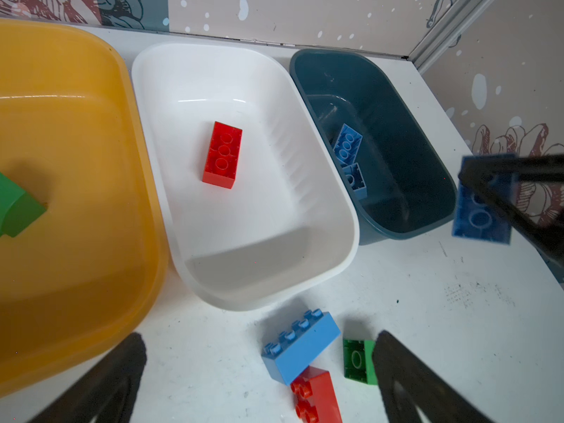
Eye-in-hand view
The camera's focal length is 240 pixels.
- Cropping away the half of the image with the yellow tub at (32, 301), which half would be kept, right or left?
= right
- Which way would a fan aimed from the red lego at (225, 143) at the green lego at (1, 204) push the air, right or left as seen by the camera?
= left
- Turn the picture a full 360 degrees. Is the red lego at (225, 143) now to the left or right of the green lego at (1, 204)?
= right
